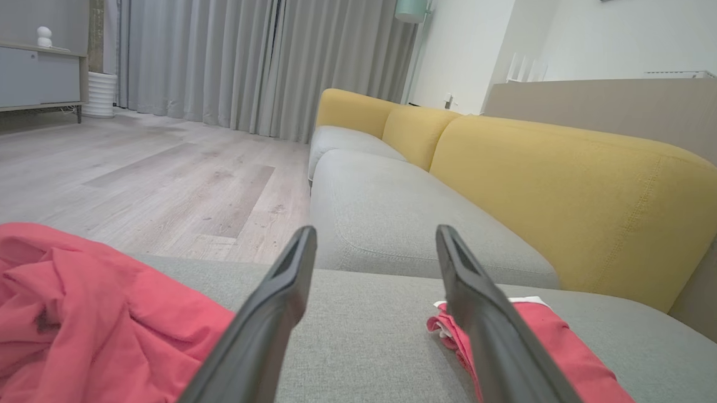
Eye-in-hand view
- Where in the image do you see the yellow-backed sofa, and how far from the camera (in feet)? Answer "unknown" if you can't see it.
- (536, 179), 2.9 feet
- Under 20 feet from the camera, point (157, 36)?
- yes
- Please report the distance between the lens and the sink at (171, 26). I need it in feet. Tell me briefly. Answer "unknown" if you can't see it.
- unknown
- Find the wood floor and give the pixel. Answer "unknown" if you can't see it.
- (130, 173)
